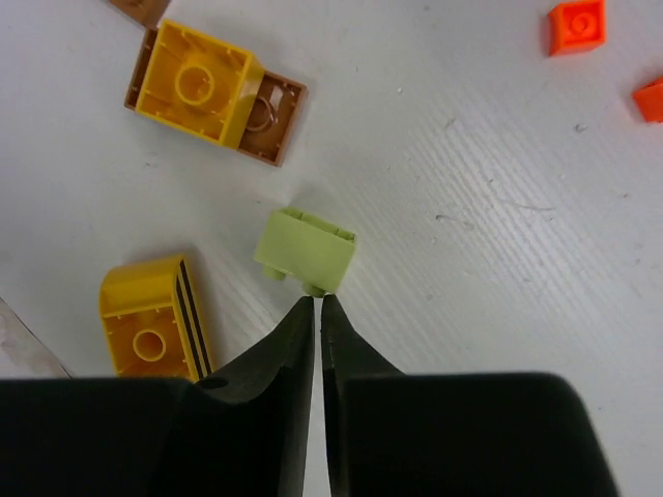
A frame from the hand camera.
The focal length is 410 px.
How much further from the camera does the spot at pixel <513, 278> appear to be than the pale green brick at <307, 249>? Use cm. Format: JSON
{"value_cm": 3}
